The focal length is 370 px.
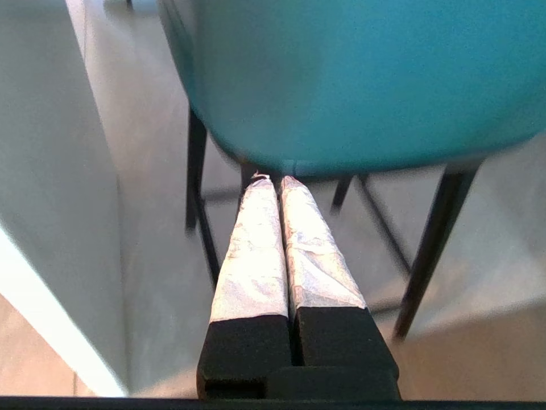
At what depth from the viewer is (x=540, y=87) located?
0.978 ft

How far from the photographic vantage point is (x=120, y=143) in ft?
3.853

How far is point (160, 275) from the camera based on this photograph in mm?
880

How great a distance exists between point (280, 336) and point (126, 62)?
64.99 inches

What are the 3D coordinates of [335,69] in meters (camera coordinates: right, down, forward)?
(0.041, -0.089, 0.247)

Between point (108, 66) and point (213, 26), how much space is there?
1404 mm

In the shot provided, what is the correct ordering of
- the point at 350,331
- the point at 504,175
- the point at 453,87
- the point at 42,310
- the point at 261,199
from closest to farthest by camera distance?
the point at 350,331 < the point at 261,199 < the point at 453,87 < the point at 42,310 < the point at 504,175

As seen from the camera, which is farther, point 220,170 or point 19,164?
point 220,170

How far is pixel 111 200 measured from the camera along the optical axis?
0.880 m

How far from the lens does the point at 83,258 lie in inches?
20.66

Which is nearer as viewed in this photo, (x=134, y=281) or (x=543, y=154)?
(x=134, y=281)

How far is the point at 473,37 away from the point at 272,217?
205 mm

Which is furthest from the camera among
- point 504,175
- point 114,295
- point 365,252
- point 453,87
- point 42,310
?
point 504,175

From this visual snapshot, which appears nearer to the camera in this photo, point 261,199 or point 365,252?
point 261,199

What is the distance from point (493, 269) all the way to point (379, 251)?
12.38 inches

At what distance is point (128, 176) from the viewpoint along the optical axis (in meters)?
1.089

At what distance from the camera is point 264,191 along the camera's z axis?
0.132m

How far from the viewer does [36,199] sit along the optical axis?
1.201ft

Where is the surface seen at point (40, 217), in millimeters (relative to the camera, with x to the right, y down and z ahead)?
(-247, 14, 373)

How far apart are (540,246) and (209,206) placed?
3.194 ft

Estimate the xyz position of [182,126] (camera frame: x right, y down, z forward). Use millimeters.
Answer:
(-313, -273, 1269)

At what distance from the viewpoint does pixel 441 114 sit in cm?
29.7

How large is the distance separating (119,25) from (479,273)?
68.74 inches
